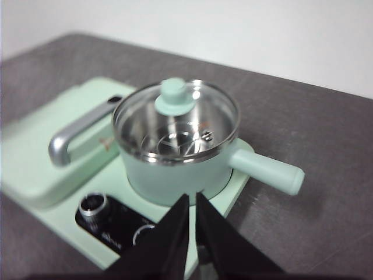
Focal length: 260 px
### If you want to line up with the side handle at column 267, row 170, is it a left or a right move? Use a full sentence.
The side handle at column 267, row 170 lies to the gripper's right.

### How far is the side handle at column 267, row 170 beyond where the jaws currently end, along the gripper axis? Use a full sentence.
The along-axis distance from the fingertips to the side handle at column 267, row 170 works out to 15.8 cm.

